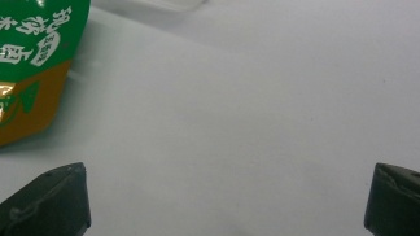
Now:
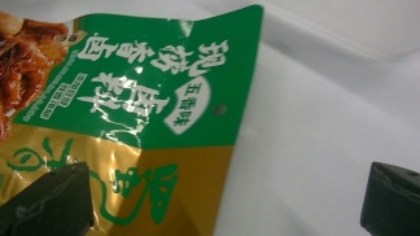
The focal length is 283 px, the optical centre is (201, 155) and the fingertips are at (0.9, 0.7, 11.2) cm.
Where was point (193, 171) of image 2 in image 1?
[49, 80]
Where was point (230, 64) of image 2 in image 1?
[72, 19]
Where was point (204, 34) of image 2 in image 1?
[55, 5]
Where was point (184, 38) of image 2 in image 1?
[41, 10]
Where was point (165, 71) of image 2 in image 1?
[28, 34]
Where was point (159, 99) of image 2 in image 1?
[25, 51]
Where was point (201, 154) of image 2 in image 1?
[53, 70]
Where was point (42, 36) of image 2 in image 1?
out of view
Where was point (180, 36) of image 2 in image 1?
[37, 10]
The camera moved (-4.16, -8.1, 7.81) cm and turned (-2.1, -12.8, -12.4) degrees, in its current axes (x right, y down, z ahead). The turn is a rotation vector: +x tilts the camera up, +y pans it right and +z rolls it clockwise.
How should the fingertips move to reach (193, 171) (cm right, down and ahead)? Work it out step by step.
In image 1: (49, 80)
Lens distortion: small
Without the rotation = (49, 80) rotated by (2.1, 12.8, 12.4) degrees = (140, 53)
Disparity in y = 53 - 171 = -118 px
Pixels from centre = 53 - 155 = -102 px
Depth = (focal length * move down - pixels from centre * move ahead) / disparity = (283 * (-8.1) - (-102) * 7.81) / (-118) = (-2292.3 - (-796.62)) / (-118) = -1495.68 / (-118) = 12.7 cm
Right of the camera = (x - centre x) * depth / focal length = (193 - 201) * 12.7 / 283 = -0.4 cm
Down from the camera = (y - centre y) * depth / focal length = (171 - 155) * 12.7 / 283 = 0.7 cm
Offset = (right, down, depth) - fingertips = (-0.4, 0.7, 12.7) - (0.9, 0.7, 11.2) = (-1.3, 0.0, 1.5) cm
Would the fingertips close on that exact spot? maybe
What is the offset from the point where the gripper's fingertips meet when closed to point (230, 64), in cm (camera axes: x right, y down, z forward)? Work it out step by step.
In image 1: (72, 19)
Lens distortion: small
Without the rotation = (72, 19) rotated by (2.1, 12.8, 12.4) degrees = (171, -2)
Disparity in y = -2 - 64 = -66 px
Pixels from centre = -2 - 155 = -157 px
Depth = (focal length * move down - pixels from centre * move ahead) / disparity = (283 * (-8.1) - (-157) * 7.81) / (-66) = (-2292.3 - (-1226.17)) / (-66) = -1066.13 / (-66) = 16.2 cm
Right of the camera = (x - centre x) * depth / focal length = (230 - 201) * 16.2 / 283 = 1.7 cm
Down from the camera = (y - centre y) * depth / focal length = (64 - 155) * 16.2 / 283 = -5.2 cm
Offset = (right, down, depth) - fingertips = (1.7, -5.2, 16.2) - (0.9, 0.7, 11.2) = (0.8, -5.9, 5.0) cm
Would the fingertips close on that exact spot? no
